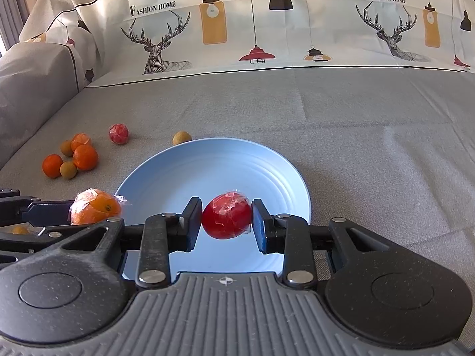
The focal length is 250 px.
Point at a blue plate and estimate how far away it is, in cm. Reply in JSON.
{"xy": [205, 169], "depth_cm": 29.4}
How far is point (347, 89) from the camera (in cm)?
40.1
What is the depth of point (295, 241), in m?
0.08
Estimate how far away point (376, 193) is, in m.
0.23
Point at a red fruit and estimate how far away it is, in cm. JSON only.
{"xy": [118, 133], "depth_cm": 35.4}
